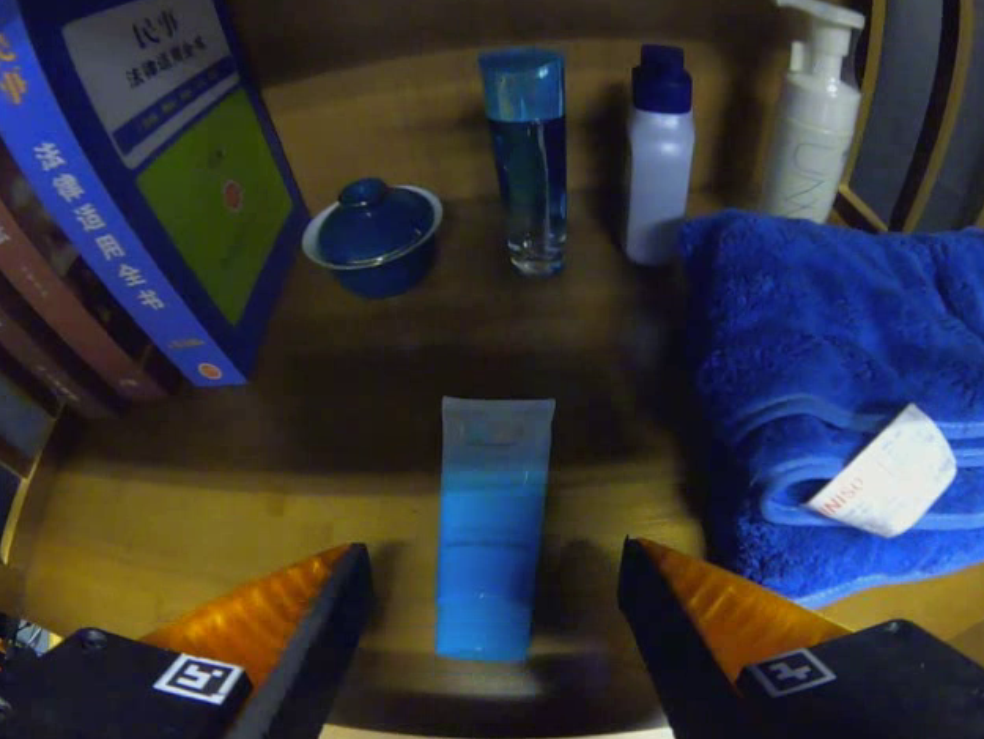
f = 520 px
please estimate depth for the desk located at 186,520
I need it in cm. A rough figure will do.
19 cm.
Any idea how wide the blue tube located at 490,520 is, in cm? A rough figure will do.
Just about 4 cm.
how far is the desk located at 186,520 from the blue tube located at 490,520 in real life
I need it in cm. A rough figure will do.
Roughly 14 cm in a straight line.
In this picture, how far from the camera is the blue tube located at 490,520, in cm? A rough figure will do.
Around 18 cm.
